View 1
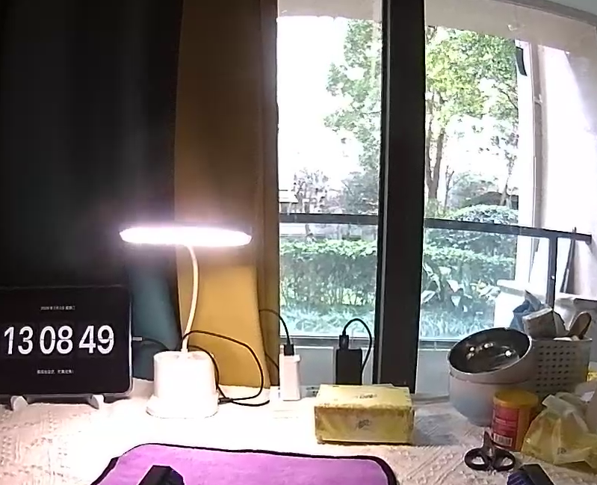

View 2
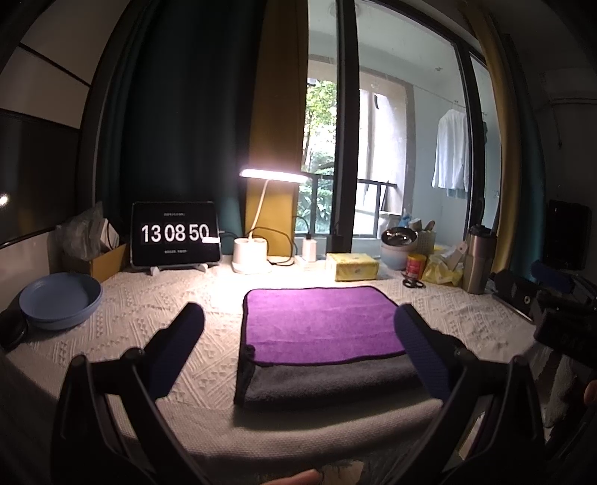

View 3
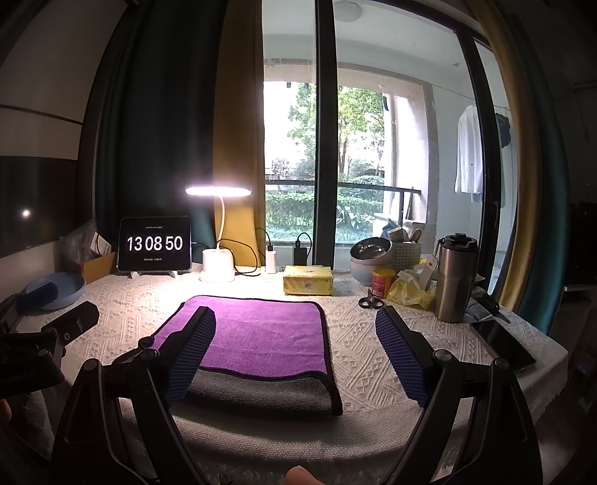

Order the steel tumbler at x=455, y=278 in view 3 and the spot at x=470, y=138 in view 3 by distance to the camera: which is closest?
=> the steel tumbler at x=455, y=278 in view 3
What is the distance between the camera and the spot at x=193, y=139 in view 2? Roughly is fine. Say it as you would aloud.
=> five hundred fifty millimetres
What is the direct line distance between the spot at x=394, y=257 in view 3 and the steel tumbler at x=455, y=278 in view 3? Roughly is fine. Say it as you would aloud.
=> two hundred thirty-eight millimetres
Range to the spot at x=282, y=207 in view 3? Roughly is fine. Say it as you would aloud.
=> two thousand one hundred twenty-eight millimetres
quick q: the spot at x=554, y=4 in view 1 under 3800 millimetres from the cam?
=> yes
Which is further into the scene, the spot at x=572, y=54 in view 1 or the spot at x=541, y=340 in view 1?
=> the spot at x=572, y=54 in view 1
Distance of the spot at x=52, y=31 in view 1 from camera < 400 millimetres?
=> no
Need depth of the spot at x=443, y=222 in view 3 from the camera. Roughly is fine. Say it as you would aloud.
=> two thousand one hundred twenty-eight millimetres
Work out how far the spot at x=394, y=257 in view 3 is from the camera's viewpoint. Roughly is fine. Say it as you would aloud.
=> five hundred eighty-nine millimetres
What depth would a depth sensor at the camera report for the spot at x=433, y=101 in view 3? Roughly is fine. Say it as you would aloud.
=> one thousand eight hundred sixty-six millimetres
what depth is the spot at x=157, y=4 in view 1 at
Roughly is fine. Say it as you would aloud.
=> six hundred forty-nine millimetres
